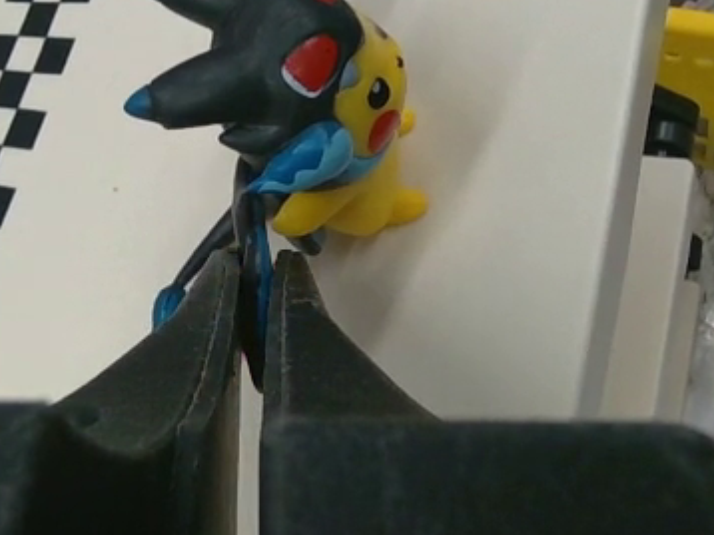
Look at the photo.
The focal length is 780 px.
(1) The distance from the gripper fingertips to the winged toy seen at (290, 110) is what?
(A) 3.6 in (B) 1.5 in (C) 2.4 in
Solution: (B) 1.5 in
